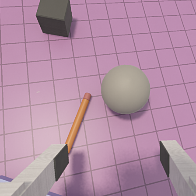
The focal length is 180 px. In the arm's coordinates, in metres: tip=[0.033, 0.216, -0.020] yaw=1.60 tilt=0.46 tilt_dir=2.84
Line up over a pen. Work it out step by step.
Pen: at (78, 120)
Where the gripper would land: (109, 153)
Gap right in the image ≈ -0.037 m
Gap up in the image ≈ 0.038 m
Image right, in the arm's axes = (cos(yaw), sin(yaw)) = (cos(1.60), sin(1.60)) = (-0.029, 1.000)
Image up, in the arm's axes = (-sin(yaw), cos(yaw)) = (-1.000, -0.029)
Move = gap right × image right + gap up × image up = -0.037 × (-0.029, 1.000) + 0.038 × (-1.000, -0.029) = (-0.037, -0.038) m
Goal = tip + move = (0.033, 0.216) + (-0.037, -0.038) = (-0.004, 0.178) m
Distance to move = √((-0.037)² + (-0.038)²) = 0.053 m
Lined up before the move (within 0.02 m)? 0.053 ≥ 0.02, so no
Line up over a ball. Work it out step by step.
Ball: at (125, 89)
Where the gripper would land: (109, 153)
Gap right in the image ≈ 0.013 m
Gap up in the image ≈ 0.061 m
Image right, in the arm's axes = (cos(yaw), sin(yaw)) = (cos(1.60), sin(1.60)) = (-0.029, 1.000)
Image up, in the arm's axes = (-sin(yaw), cos(yaw)) = (-1.000, -0.029)
Move = gap right × image right + gap up × image up = 0.013 × (-0.029, 1.000) + 0.061 × (-1.000, -0.029) = (-0.061, 0.011) m
Goal = tip + move = (0.033, 0.216) + (-0.061, 0.011) = (-0.028, 0.227) m
Distance to move = √((-0.061)² + 0.011²) = 0.062 m
Lined up before the move (within 0.02 m)? 0.062 ≥ 0.02, so no
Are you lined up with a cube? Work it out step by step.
Cube: at (54, 17)
Where the gripper would land: (109, 153)
Gap right in the image ≈ -0.066 m
Gap up in the image ≈ 0.159 m
Image right, in the arm's axes = (cos(yaw), sin(yaw)) = (cos(1.60), sin(1.60)) = (-0.029, 1.000)
Image up, in the arm's axes = (-sin(yaw), cos(yaw)) = (-1.000, -0.029)
Move = gap right × image right + gap up × image up = -0.066 × (-0.029, 1.000) + 0.159 × (-1.000, -0.029) = (-0.157, -0.071) m
Goal = tip + move = (0.033, 0.216) + (-0.157, -0.071) = (-0.124, 0.145) m
Distance to move = √((-0.157)² + (-0.071)²) = 0.172 m
Lined up (within 0.02 m)? 0.172 ≥ 0.02, so no
